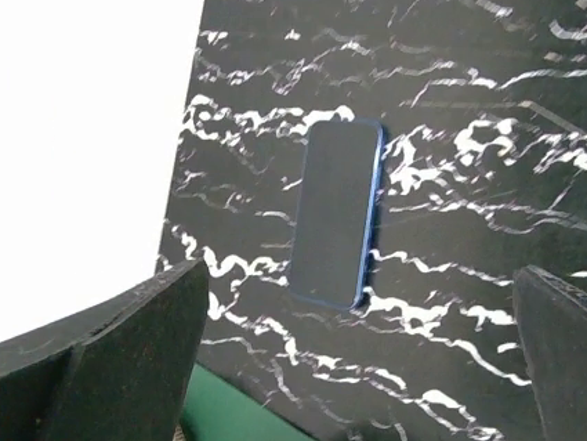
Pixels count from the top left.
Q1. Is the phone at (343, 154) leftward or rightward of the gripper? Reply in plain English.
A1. Left.

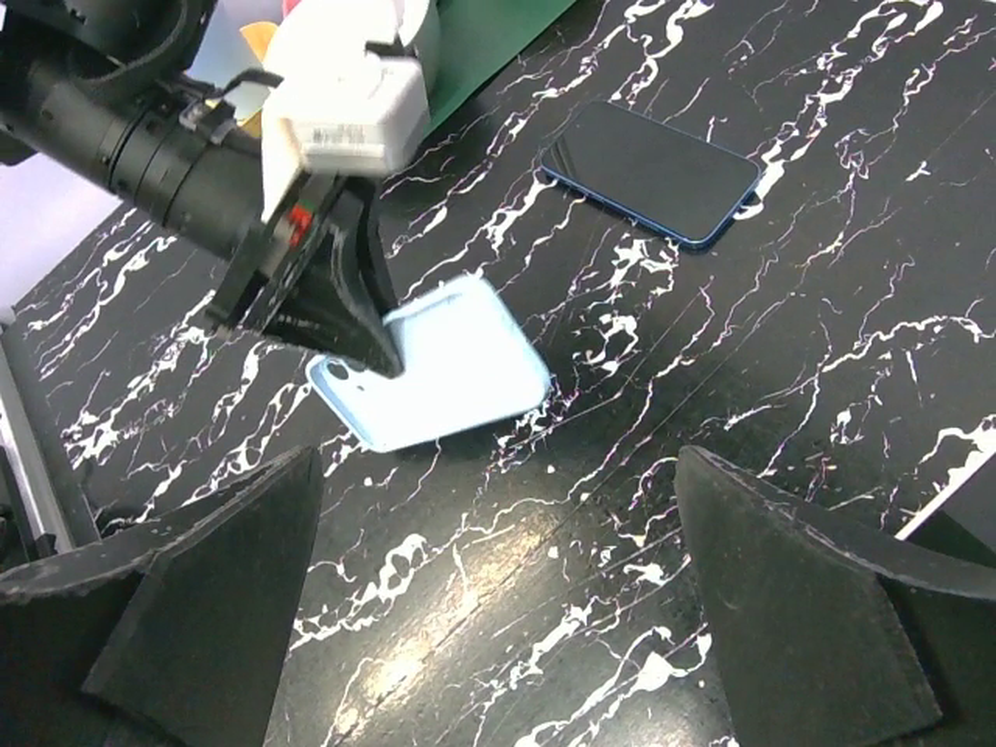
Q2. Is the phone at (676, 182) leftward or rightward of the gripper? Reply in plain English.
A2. Right.

